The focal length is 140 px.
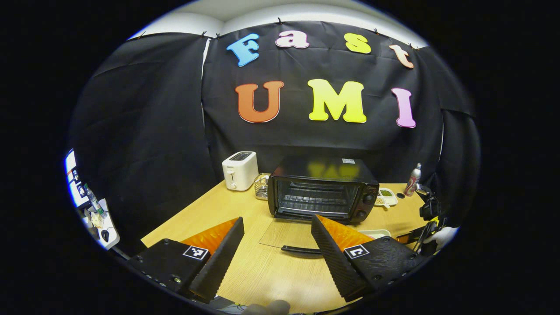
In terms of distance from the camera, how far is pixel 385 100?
56.0 cm

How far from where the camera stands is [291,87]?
67.1cm

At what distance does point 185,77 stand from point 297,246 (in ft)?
3.50

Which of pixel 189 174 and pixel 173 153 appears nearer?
pixel 173 153

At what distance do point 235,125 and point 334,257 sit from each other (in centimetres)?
84.4

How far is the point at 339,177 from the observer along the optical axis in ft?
1.15

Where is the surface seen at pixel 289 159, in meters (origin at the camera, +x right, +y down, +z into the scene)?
(0.039, -0.006, 0.517)

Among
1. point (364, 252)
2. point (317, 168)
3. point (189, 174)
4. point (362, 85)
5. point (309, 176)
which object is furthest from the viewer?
point (189, 174)

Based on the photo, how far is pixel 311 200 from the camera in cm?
45.9

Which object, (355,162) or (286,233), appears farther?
(355,162)

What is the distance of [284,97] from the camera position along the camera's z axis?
69.8 centimetres

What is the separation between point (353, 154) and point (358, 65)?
24.32 inches

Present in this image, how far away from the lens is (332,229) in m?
0.11

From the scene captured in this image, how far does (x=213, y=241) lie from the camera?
0.09 metres

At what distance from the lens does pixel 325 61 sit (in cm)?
57.2

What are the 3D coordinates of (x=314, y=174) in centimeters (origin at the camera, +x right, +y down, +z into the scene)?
(10.0, 4.4, 37.9)

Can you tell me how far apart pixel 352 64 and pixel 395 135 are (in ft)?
1.75

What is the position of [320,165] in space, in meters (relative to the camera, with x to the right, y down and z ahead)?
(0.135, 0.019, 0.442)

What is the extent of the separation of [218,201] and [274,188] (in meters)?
0.29

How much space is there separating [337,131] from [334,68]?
16.66 inches

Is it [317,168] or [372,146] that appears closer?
[317,168]

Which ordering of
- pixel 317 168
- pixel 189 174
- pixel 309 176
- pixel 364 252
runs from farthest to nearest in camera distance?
pixel 189 174 > pixel 317 168 > pixel 309 176 > pixel 364 252

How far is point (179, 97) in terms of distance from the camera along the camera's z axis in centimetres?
56.8
